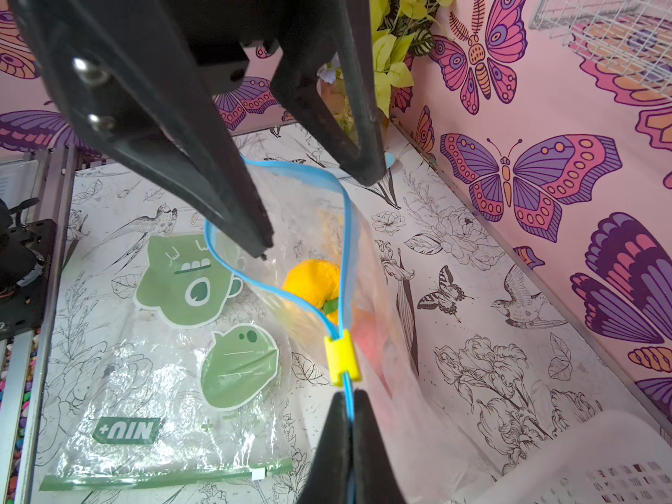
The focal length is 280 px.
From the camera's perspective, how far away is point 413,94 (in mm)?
664

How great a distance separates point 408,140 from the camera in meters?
0.70

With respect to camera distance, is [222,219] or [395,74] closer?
[222,219]

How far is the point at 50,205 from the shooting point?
54.7cm

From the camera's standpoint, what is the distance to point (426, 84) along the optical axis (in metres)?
0.61

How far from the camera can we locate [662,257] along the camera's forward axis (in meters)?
0.33

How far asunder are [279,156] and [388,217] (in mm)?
282

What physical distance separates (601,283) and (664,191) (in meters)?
0.14

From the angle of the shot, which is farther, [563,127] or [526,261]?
[526,261]

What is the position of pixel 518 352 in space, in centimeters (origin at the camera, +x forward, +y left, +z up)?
(40.1, -26.6, -13.6)

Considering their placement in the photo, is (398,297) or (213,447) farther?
(398,297)

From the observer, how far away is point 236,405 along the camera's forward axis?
0.35m

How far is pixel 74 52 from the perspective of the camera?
0.240 ft

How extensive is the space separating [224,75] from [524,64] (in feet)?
1.57

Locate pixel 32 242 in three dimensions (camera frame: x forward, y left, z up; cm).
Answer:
(48.8, 49.7, 1.5)

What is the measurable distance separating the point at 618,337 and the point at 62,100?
607 mm

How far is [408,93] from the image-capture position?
67.9cm

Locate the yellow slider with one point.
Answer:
[342, 357]
